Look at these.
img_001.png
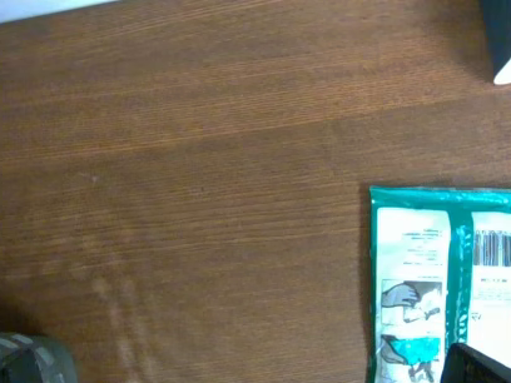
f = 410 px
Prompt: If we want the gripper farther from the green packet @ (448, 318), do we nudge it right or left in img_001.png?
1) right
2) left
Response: 2

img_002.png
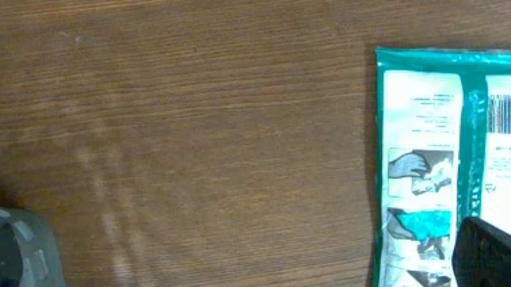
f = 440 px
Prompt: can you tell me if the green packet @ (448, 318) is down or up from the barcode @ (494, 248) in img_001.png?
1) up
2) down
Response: 2

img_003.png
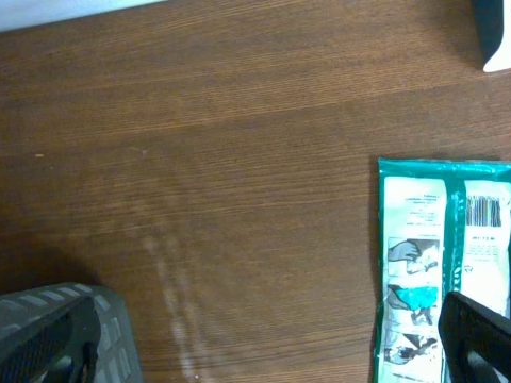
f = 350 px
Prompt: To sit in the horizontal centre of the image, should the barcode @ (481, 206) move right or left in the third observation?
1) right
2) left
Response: 2

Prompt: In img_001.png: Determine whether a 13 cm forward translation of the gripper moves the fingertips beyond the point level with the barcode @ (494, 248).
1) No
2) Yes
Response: 1

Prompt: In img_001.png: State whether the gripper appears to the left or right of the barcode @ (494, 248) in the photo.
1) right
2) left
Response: 2

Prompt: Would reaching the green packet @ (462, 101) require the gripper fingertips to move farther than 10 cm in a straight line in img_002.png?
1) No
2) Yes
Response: 2

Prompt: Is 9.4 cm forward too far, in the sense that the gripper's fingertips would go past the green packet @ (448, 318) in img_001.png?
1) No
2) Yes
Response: 1

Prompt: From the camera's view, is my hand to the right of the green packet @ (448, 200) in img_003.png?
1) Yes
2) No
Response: 2

